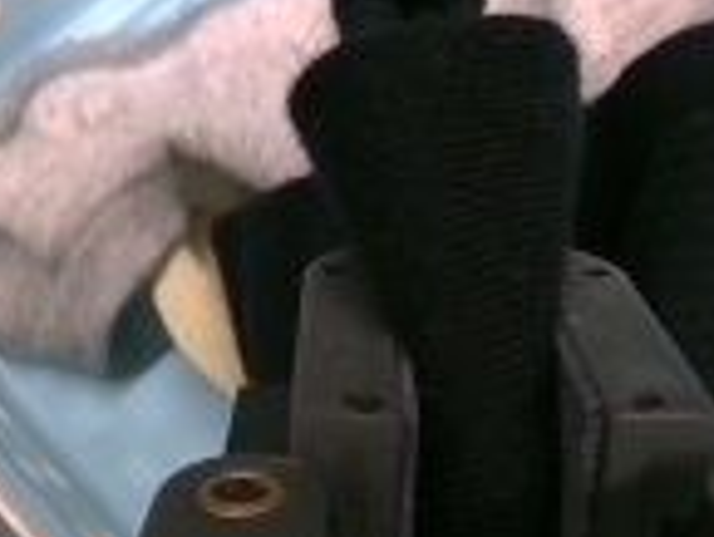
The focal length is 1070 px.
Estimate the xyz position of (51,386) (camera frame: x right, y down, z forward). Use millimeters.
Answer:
(-58, 23, 205)

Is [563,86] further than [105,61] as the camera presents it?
No

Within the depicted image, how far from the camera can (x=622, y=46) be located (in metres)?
0.209

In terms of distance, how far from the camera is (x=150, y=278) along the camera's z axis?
198 millimetres

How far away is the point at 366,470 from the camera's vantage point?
82 mm

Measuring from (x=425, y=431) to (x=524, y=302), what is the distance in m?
0.014

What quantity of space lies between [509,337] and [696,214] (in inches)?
2.64

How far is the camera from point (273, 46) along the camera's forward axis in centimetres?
21.7

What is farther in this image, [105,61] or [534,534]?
[105,61]

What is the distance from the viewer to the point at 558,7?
21.0 cm

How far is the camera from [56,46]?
0.221m

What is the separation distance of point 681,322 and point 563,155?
2.37 inches

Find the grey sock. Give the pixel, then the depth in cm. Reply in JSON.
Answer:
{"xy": [56, 209], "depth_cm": 18.9}

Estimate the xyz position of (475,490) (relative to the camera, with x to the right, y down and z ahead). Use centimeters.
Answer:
(1.0, 1.9, 9.0)

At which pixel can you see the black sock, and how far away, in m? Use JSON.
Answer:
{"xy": [440, 165], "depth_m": 0.092}

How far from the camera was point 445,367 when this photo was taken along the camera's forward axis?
92mm

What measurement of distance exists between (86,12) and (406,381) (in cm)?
16.0

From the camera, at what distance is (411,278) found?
0.093 m

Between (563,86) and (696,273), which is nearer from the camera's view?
(563,86)
